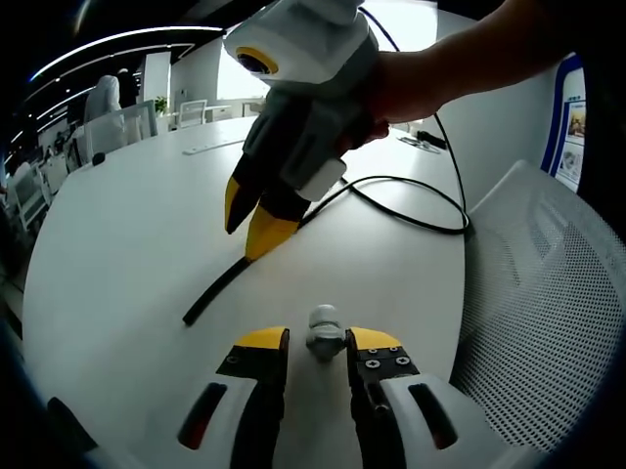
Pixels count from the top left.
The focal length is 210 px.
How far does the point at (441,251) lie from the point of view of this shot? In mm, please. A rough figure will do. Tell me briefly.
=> In camera coordinates, the point at (441,251) has a depth of 219mm.
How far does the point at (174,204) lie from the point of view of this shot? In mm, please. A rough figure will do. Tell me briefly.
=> In camera coordinates, the point at (174,204) has a depth of 229mm.
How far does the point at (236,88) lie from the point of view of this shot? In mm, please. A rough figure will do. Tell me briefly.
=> In camera coordinates, the point at (236,88) has a depth of 3329mm.
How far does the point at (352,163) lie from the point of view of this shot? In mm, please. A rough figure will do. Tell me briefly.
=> In camera coordinates, the point at (352,163) has a depth of 440mm.
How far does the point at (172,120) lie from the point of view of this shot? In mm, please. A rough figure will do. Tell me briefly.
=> In camera coordinates, the point at (172,120) has a depth of 2505mm.
